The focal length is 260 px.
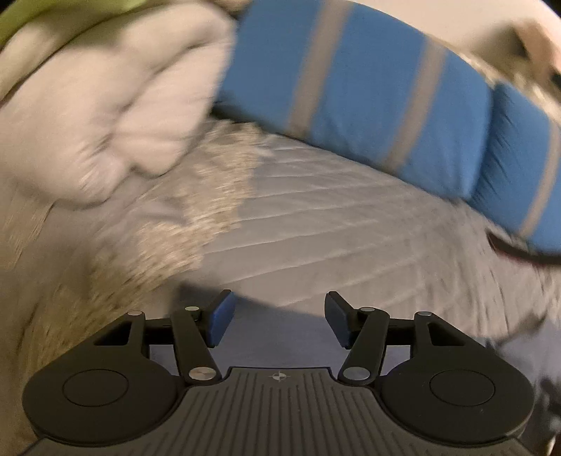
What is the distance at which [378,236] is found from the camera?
37.2 cm

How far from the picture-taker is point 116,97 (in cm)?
25.5

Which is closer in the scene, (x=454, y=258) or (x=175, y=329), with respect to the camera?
(x=175, y=329)

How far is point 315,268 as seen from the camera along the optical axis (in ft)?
1.006

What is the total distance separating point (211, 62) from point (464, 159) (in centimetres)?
55.0

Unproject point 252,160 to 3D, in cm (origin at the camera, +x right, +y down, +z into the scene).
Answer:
(-4.0, -13.2, 42.9)

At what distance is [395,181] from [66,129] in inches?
22.49

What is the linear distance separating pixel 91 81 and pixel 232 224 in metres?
0.262

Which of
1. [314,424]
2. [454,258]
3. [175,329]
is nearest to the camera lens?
[314,424]

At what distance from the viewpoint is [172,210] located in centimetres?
30.4

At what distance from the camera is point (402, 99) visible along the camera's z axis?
0.431m

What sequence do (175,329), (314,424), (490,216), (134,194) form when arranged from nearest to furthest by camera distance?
(314,424) → (175,329) → (134,194) → (490,216)

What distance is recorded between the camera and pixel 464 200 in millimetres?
511

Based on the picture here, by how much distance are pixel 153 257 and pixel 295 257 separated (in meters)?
0.163

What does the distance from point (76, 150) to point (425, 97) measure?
1.990 ft

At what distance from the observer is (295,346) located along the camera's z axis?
234mm

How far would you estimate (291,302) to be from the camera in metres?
0.268

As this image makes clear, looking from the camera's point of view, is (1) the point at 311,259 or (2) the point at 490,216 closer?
(1) the point at 311,259

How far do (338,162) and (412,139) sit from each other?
6.80 inches

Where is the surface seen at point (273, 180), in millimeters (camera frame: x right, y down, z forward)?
(-4, -94, 414)

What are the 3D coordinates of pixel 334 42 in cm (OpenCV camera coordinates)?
(11.3, -38.5, 40.2)

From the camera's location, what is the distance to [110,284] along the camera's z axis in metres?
0.234
